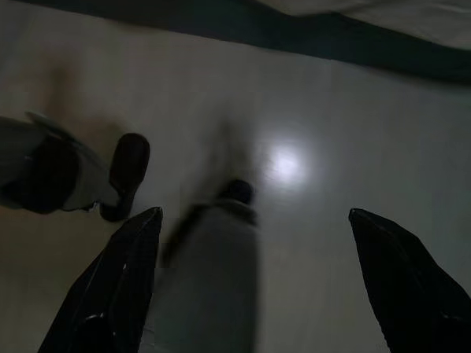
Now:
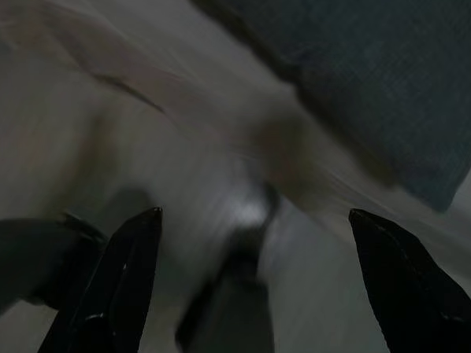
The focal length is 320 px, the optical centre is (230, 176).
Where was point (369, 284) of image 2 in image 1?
on the gripper
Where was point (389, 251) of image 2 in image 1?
on the gripper
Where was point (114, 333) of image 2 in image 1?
on the gripper
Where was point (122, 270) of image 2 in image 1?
on the gripper
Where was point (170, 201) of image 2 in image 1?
[246, 115]
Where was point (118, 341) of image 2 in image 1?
on the gripper
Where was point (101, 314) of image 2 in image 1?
on the gripper
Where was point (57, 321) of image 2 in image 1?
on the gripper
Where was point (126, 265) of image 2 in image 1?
on the gripper
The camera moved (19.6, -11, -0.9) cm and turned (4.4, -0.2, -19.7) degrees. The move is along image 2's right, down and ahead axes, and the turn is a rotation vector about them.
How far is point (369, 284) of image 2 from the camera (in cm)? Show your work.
Match in image 1: it moves with the camera, so can't triangulate
Depth: about 9.9 cm
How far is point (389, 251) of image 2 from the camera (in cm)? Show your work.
Match in image 1: it moves with the camera, so can't triangulate
Depth: about 8.6 cm
